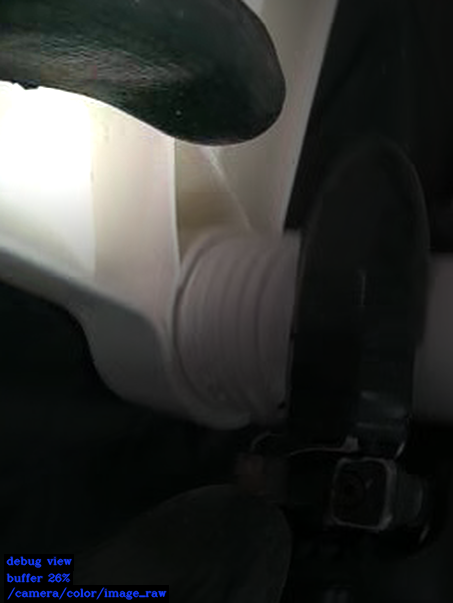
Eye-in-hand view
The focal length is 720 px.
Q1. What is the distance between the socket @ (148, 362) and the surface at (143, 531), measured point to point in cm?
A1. 9.2 centimeters

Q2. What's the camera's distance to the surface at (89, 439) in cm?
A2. 18.8 centimeters

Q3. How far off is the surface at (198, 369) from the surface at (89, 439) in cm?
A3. 3.5 centimeters

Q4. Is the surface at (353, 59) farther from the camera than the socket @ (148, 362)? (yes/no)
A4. yes

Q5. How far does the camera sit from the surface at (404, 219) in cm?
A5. 15.3 centimeters

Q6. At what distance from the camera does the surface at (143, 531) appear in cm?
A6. 9.2 centimeters

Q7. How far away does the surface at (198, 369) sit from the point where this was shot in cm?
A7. 17.9 centimeters

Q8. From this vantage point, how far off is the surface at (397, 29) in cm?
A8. 31.7 centimeters

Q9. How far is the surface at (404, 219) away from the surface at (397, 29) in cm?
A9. 20.0 centimeters

